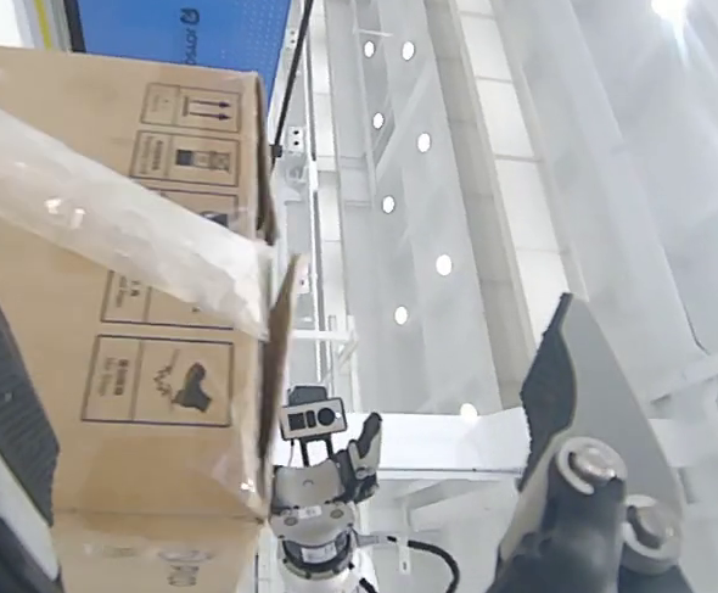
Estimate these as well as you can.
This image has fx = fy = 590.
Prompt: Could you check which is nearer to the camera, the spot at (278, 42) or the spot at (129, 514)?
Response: The spot at (129, 514)

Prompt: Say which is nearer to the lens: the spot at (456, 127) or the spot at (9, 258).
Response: The spot at (9, 258)

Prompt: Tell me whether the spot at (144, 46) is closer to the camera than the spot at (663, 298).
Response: Yes

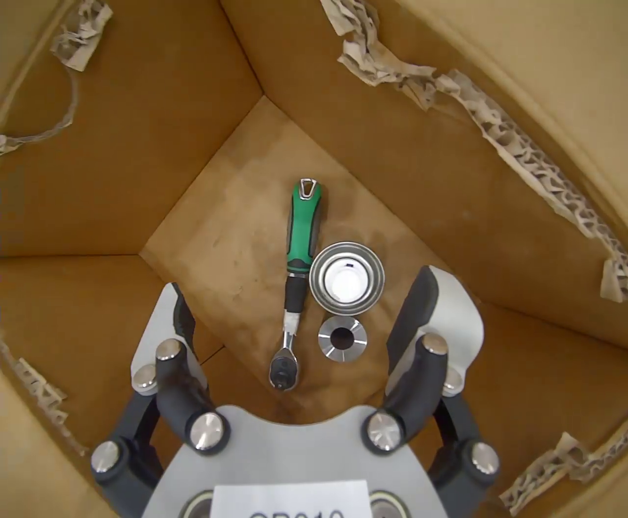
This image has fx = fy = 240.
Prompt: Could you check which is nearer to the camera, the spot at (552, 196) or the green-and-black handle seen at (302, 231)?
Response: The spot at (552, 196)

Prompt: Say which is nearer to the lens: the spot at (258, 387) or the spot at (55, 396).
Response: The spot at (55, 396)

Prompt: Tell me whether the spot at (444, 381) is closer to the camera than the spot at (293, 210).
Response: Yes

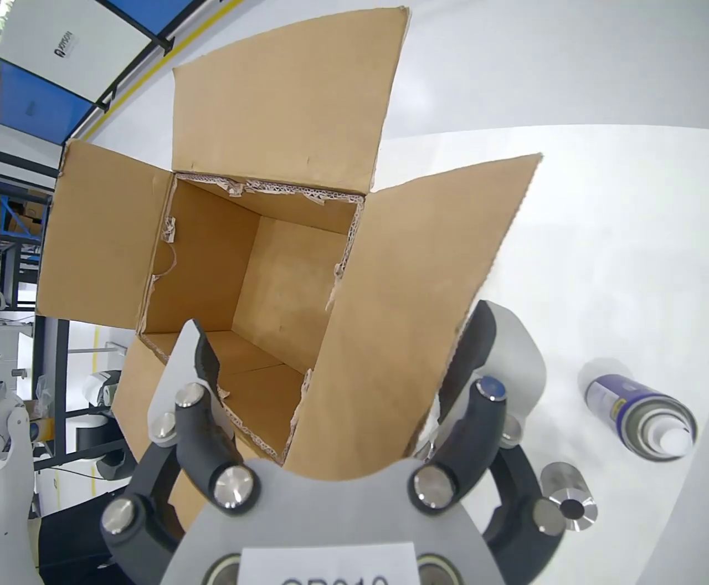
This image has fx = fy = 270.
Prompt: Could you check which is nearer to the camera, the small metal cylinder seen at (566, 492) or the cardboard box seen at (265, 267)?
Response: The small metal cylinder

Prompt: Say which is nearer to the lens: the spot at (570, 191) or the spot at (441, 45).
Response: The spot at (570, 191)

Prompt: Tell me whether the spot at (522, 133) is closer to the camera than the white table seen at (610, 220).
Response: No

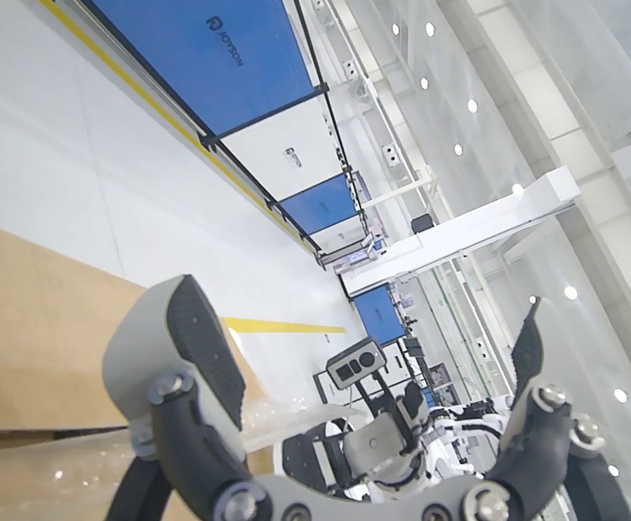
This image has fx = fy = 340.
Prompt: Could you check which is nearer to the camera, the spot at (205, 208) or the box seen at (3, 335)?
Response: The box seen at (3, 335)

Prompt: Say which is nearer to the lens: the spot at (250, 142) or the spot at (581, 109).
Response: The spot at (250, 142)

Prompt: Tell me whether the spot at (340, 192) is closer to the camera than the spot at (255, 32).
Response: No

